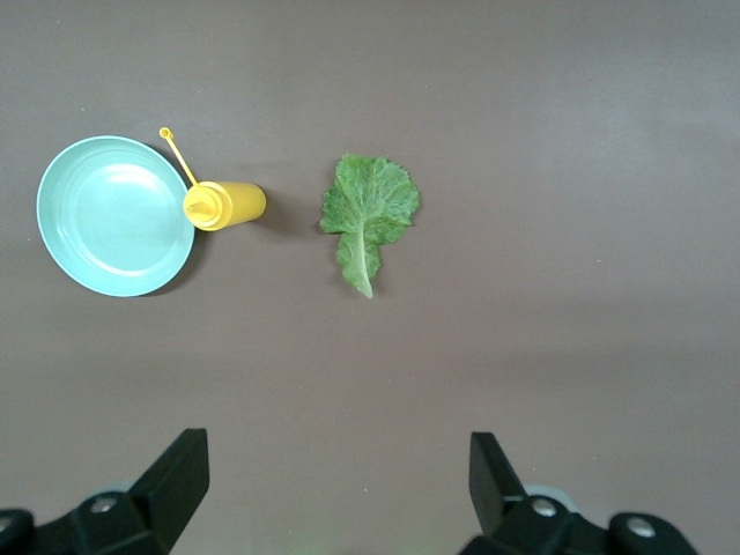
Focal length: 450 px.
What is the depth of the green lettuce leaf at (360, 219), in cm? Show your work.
Actual size ≈ 14.1 cm
Edge pixels: (337, 263), (391, 162)
Size in pixels = √((391 - 337)² + (263 - 162)²) = 115 px
Depth = focal length · actual size / size in pixels = 450 · 14.1 / 115 = 55.2 cm
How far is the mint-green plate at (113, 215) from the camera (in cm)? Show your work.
Actual size ≈ 19.9 cm
Edge pixels: (98, 137), (129, 296)
Size in pixels = √((129 - 98)² + (296 - 137)²) = 162 px
Depth = focal length · actual size / size in pixels = 450 · 19.9 / 162 = 55.3 cm
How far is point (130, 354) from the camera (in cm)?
61.2
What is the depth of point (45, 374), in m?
0.62
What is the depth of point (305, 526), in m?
0.65
